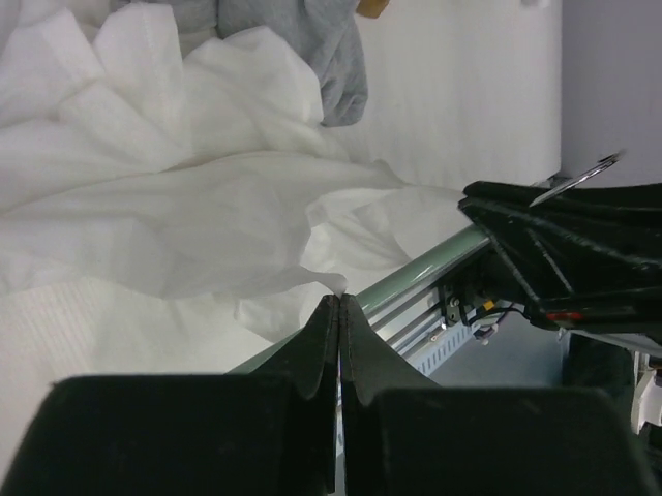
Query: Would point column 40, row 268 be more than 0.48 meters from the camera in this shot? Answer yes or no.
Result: no
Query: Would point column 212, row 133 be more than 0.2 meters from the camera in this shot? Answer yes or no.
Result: yes
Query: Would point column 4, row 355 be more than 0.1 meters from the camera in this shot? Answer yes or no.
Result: yes
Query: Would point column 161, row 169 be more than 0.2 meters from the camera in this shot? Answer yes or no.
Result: yes
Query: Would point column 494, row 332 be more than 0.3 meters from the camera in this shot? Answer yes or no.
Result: yes
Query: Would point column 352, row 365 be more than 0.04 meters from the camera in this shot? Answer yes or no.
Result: yes
